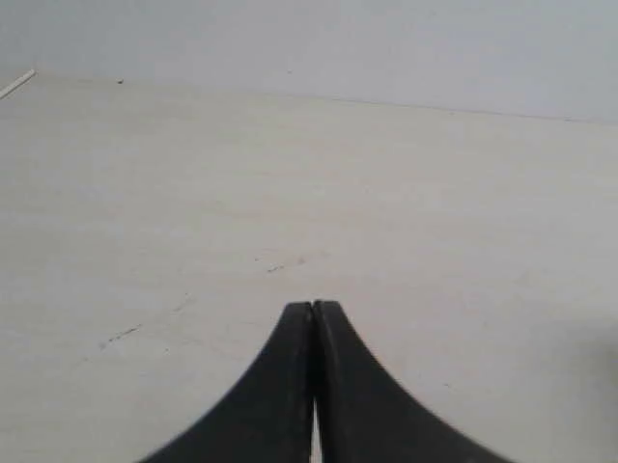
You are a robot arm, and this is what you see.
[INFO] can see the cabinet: no
